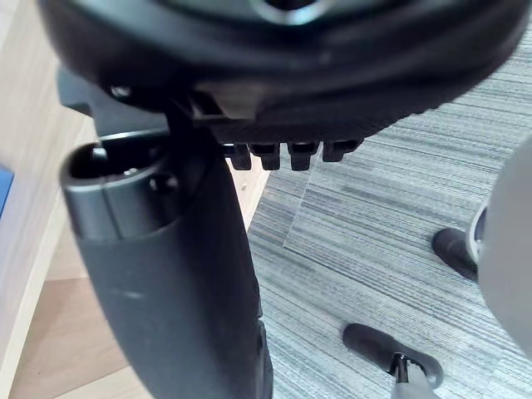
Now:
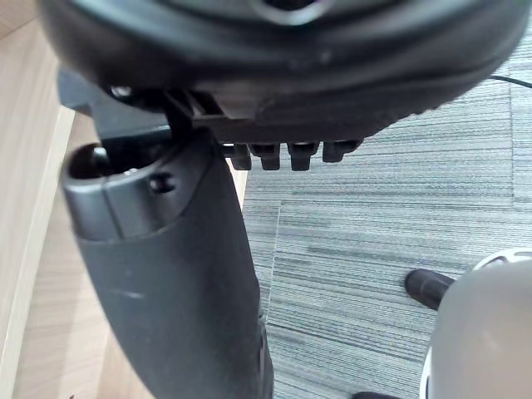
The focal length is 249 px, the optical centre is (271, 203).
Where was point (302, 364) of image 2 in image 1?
[307, 288]
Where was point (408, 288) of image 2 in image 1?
[435, 244]
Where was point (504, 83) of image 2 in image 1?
out of view
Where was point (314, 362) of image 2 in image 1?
[319, 289]
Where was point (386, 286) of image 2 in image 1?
[412, 238]
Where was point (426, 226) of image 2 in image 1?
[475, 189]
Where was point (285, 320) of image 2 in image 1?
[301, 248]
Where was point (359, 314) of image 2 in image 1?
[376, 257]
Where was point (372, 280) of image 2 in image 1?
[400, 230]
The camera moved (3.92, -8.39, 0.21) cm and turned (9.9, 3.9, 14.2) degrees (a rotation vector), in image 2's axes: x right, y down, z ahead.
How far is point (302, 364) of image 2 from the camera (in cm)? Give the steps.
Match in image 1: (307, 288)
Lens distortion: small
With the camera's turn undone = (307, 288) rotated by (-9.9, -3.9, -14.2) degrees = (318, 327)
Disparity in y = 327 - 364 = -37 px
Pixels from centre = 327 - 203 = 124 px
Depth = (focal length * move down - pixels from centre * move ahead) / disparity = (249 * (-8.39) - 124 * 0.21) / (-37) = (-2089.11 - 26.04) / (-37) = -2115.15 / (-37) = 57.2 cm
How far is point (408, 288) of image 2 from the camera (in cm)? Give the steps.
Match in image 1: (435, 244)
Lens distortion: small
With the camera's turn undone = (435, 244) rotated by (-9.9, -3.9, -14.2) degrees = (426, 247)
Disparity in y = 247 - 288 = -41 px
Pixels from centre = 247 - 203 = 44 px
Depth = (focal length * move down - pixels from centre * move ahead) / disparity = (249 * (-8.39) - 44 * 0.21) / (-41) = (-2089.11 - 9.24) / (-41) = -2098.35 / (-41) = 51.2 cm
